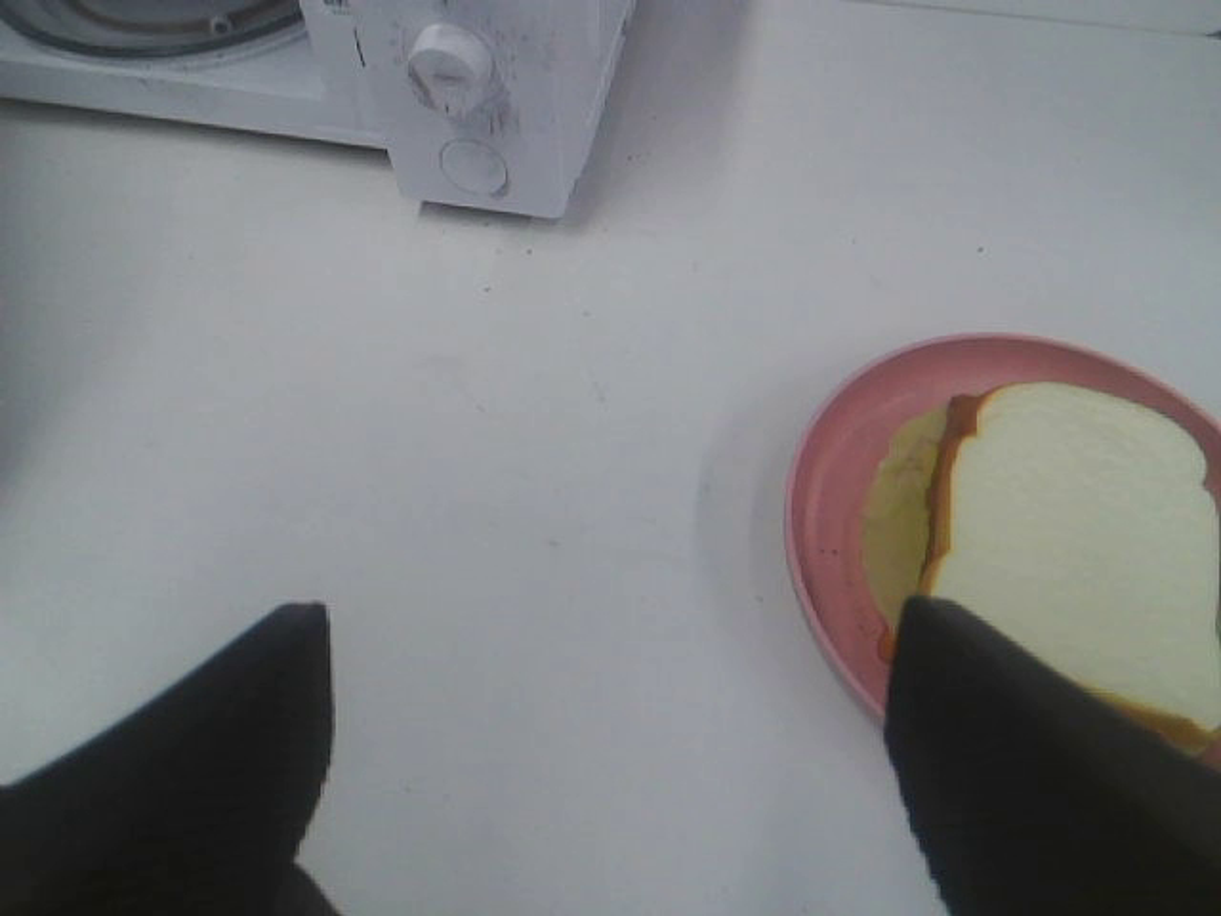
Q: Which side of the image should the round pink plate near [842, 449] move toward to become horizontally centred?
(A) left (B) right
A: (A)
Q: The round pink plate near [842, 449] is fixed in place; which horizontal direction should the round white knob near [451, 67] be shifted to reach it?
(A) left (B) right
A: (B)
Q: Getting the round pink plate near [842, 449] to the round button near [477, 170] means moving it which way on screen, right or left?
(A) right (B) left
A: (B)
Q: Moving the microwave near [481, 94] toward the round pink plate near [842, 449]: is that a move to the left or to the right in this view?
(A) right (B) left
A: (A)
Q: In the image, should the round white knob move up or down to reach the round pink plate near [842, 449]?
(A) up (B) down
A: (B)
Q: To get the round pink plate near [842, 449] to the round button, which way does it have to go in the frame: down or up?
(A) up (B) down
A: (A)
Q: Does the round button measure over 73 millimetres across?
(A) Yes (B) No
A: (B)
